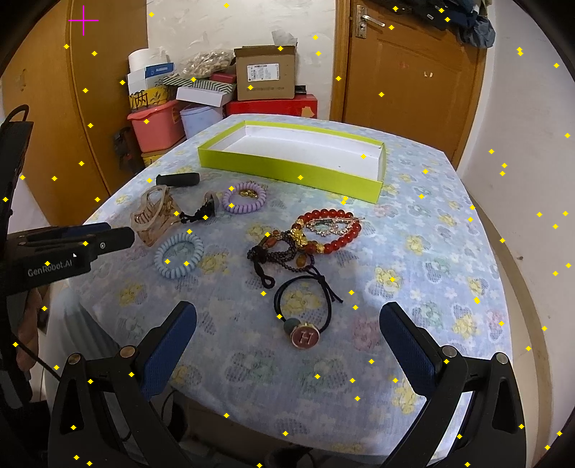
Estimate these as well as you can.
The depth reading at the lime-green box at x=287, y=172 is 27.9 centimeters.
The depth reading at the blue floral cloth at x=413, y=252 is 20.8 centimeters.
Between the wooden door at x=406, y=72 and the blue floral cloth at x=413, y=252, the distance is 108.7 centimeters.
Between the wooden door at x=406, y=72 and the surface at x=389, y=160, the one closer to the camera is the surface at x=389, y=160.
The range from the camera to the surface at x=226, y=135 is 36.6 centimeters.
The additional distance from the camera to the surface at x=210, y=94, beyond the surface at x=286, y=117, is 17.4 centimeters.
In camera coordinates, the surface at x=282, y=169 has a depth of 27.8 centimeters.
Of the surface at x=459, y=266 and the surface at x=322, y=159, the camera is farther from the surface at x=322, y=159.
